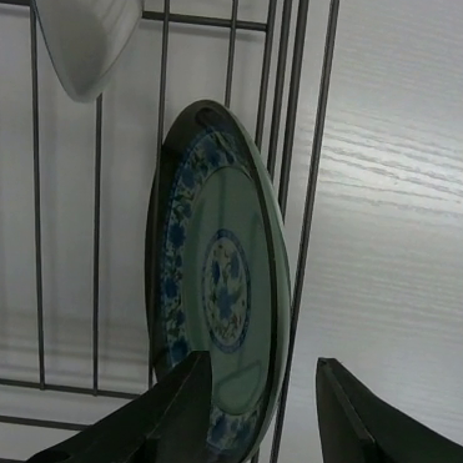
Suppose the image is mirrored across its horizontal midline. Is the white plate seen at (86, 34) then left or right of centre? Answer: left
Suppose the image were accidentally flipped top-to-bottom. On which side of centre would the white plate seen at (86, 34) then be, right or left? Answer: left
